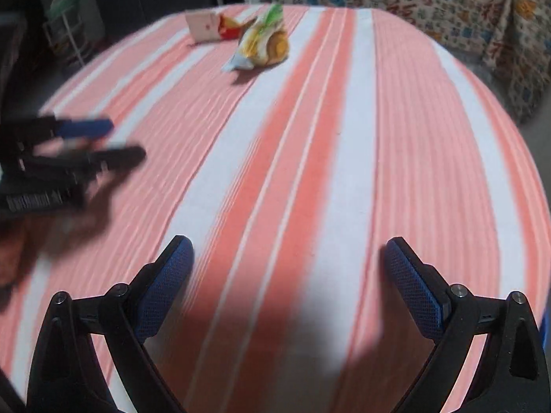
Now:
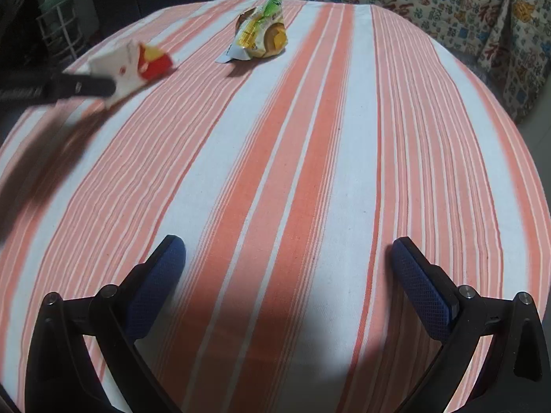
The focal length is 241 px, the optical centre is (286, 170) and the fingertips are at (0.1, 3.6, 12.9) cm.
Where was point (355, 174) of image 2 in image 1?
[353, 176]
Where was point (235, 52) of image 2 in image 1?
[238, 61]
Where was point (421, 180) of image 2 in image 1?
[418, 181]
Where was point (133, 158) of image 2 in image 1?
[144, 163]
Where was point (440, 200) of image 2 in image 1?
[437, 201]
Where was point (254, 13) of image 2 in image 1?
[256, 22]
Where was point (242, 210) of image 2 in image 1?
[246, 211]
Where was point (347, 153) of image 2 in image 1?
[345, 156]
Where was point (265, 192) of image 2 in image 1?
[267, 194]
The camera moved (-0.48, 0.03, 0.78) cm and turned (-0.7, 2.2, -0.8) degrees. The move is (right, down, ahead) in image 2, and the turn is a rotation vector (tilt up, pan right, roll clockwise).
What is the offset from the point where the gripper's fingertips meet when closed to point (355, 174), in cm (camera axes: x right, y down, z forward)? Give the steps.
Same point in image 1: (353, 176)
Lens distortion: small
With the camera's turn undone = (353, 176) rotated by (0.7, -2.2, 0.8) degrees = (343, 174)
Shift in x = 343 - 355 = -12 px
Pixels from centre = 343 - 286 = 57 px
Depth = (focal length * move right - pixels from centre * move ahead) / shift = (241 * (-0.48) - 57 * 0.78) / (-12) = (-115.68 - 44.46) / (-12) = -160.14 / (-12) = 13.3 cm
Right of the camera = (x - centre x) * depth / focal length = (355 - 286) * 13.3 / 241 = 3.8 cm
Down from the camera = (y - centre y) * depth / focal length = (174 - 170) * 13.3 / 241 = 0.2 cm
Offset = (right, down, depth) - fingertips = (3.8, 0.2, 13.3) - (0.1, 3.6, 12.9) = (3.7, -3.4, 0.4) cm
Between the fingers? no
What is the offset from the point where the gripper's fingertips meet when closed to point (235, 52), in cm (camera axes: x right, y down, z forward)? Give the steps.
Same point in image 1: (238, 61)
Lens distortion: too large to triangulate
Depth by eye: about 17.7 cm
Right of the camera: about -4.2 cm
Down from the camera: about -9.6 cm
Offset = (right, down, depth) - fingertips = (-4.2, -9.6, 17.7) - (0.1, 3.6, 12.9) = (-4.3, -13.2, 4.8) cm
Between the fingers? no
